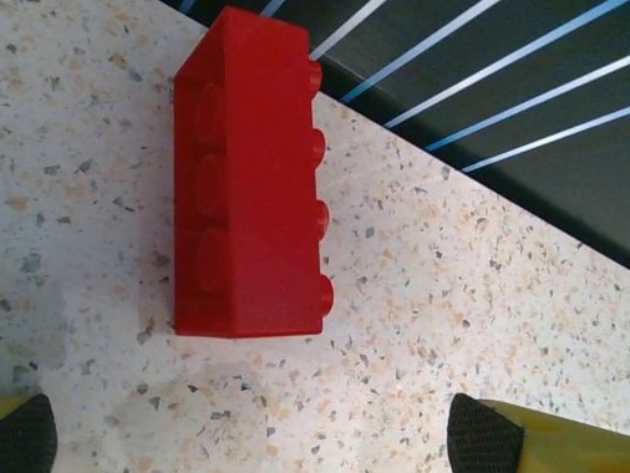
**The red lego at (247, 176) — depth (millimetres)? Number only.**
93

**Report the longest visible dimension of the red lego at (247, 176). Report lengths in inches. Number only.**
2.5

